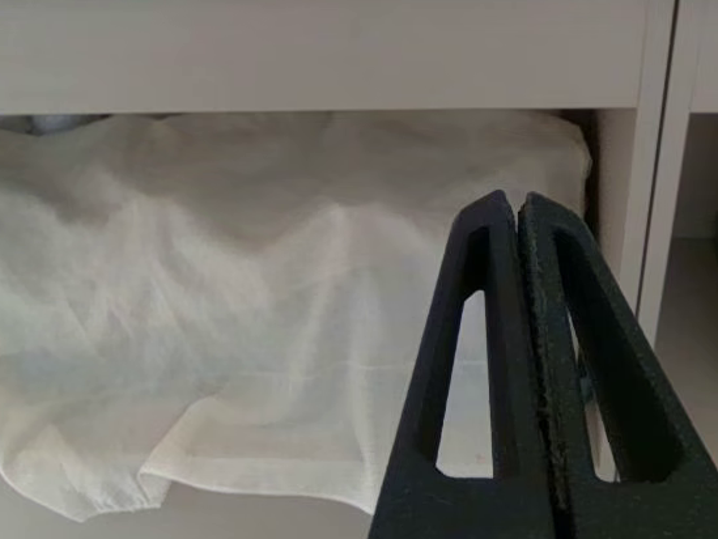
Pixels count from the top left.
point column 107, row 110 → point column 60, row 110 length (cm) = 3.3
closer one (point column 437, row 24, point column 60, row 110) = point column 437, row 24
distant one of point column 318, row 278, point column 107, row 110 = point column 318, row 278
d(point column 318, row 278, point column 437, row 24) (cm) = 32.7
